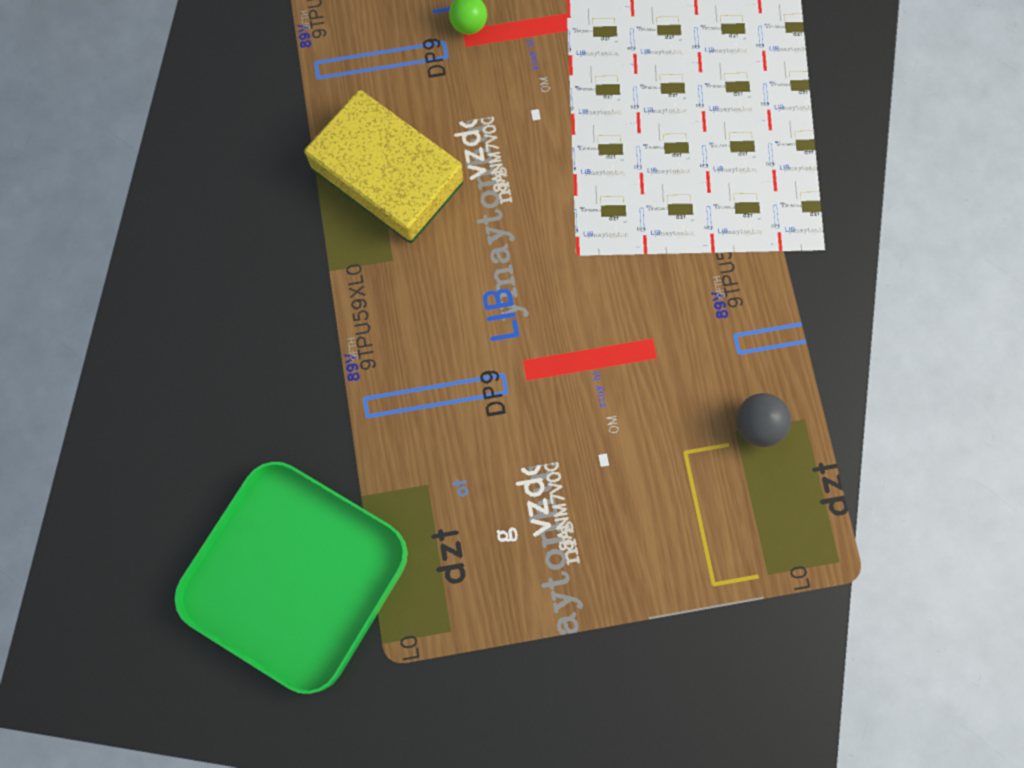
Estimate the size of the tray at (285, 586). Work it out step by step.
Actual size ~ 14.5 cm
Edge pixels: (241, 657), (342, 496)
Apparent size = sqrt((342 - 241)**2 + (657 - 496)**2) = 190 px
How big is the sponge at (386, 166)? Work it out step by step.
Actual size ~ 11.8 cm
Edge pixels: (329, 123), (441, 208)
Apparent size = sqrt((441 - 329)**2 + (208 - 123)**2) = 141 px
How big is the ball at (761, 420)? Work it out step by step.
Actual size ~ 4.1 cm
Edge pixels: (736, 420), (790, 420)
Apparent size = 790 - 736 = 54 px
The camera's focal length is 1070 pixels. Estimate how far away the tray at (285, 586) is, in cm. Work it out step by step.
Distance from the camera = focal length * actual size / apparent size = 1070 * 14.5 / 190 = 81.7 cm
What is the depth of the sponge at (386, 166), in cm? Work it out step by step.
Distance from the camera = focal length * actual size / apparent size = 1070 * 11.8 / 141 = 89.5 cm
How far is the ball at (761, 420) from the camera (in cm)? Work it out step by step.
Distance from the camera = focal length * actual size / apparent size = 1070 * 4.1 / 54 = 81.2 cm
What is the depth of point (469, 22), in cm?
93.2
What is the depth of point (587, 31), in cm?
95.8
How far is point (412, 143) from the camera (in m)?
0.894
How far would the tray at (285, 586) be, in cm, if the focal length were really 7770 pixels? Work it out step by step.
Distance from the camera = focal length * actual size / apparent size = 7770 * 14.5 / 190 = 593.0 cm
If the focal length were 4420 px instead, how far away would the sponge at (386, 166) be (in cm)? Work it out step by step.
Distance from the camera = focal length * actual size / apparent size = 4420 * 11.8 / 141 = 369.9 cm
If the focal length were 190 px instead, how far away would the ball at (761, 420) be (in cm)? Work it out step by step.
Distance from the camera = focal length * actual size / apparent size = 190 * 4.1 / 54 = 14.4 cm
